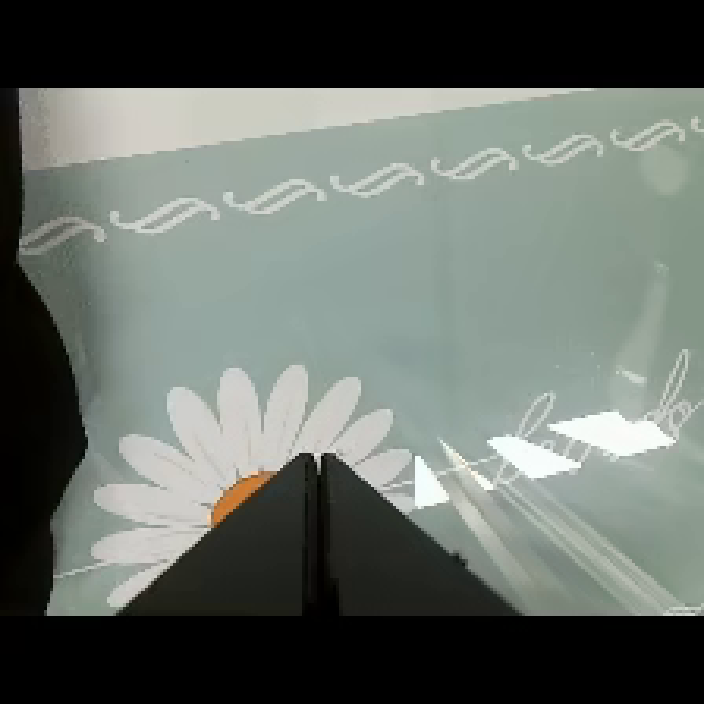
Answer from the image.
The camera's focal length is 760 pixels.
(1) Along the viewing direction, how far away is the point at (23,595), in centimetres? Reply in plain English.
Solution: The distance from the camera to the point at (23,595) is 25.8 cm.
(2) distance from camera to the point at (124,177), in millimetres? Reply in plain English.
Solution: From the viewpoint of this photo, the point at (124,177) is 228 mm away.
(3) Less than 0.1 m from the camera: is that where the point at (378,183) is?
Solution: no
